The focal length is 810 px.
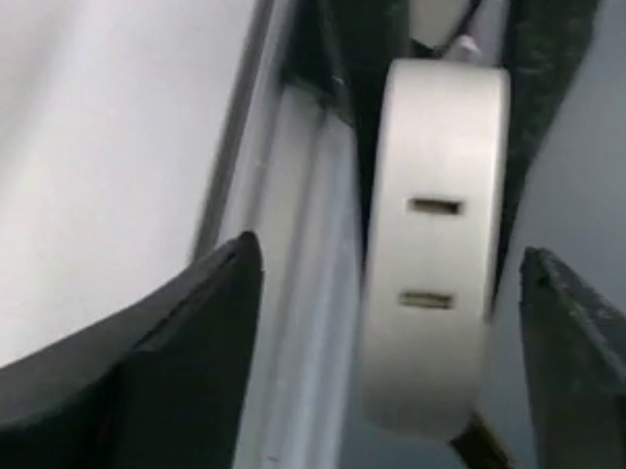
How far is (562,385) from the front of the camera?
0.347 feet

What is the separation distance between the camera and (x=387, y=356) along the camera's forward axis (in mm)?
109

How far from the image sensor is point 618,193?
637mm

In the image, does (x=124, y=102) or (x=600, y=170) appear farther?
(x=600, y=170)

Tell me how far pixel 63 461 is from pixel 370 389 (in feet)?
0.156

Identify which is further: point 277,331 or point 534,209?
point 534,209

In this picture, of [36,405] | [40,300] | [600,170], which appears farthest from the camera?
[600,170]

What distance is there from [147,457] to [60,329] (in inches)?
11.54

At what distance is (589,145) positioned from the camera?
2.074 ft

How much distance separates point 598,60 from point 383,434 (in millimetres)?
403

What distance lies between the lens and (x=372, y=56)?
0.457 feet

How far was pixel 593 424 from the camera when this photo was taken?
0.287 feet

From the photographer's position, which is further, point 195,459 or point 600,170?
point 600,170

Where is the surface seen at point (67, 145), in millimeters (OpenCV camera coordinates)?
(-115, -43, 397)

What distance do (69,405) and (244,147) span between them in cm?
37.2

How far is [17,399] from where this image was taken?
0.083 m

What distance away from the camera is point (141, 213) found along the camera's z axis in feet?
1.343

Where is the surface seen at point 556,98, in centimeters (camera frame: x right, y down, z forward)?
(4.3, -2.4, 13.7)

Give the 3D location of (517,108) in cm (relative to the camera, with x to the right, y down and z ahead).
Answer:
(3.6, -2.2, 13.7)

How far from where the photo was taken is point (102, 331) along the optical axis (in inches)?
4.14

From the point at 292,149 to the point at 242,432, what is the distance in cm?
15.7

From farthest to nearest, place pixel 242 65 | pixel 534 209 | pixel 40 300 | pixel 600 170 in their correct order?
1. pixel 600 170
2. pixel 534 209
3. pixel 242 65
4. pixel 40 300

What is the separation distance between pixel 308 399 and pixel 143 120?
16.6 centimetres
